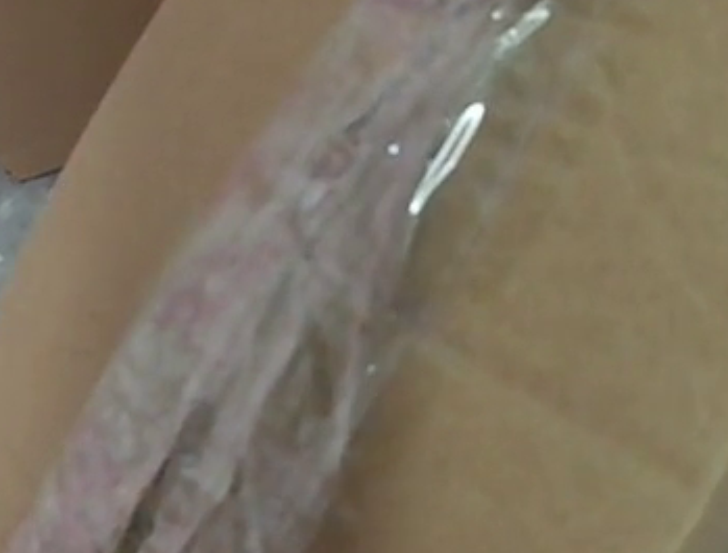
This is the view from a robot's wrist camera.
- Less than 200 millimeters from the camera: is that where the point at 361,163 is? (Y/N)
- Y
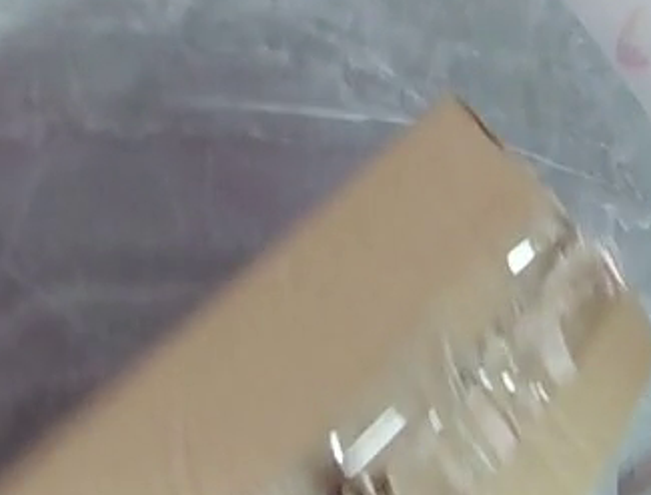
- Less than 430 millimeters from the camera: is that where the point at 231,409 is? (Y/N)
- Y
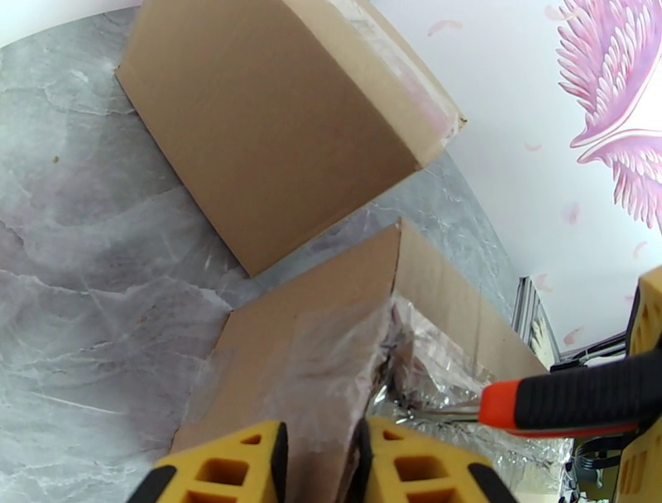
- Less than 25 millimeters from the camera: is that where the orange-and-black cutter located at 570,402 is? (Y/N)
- N
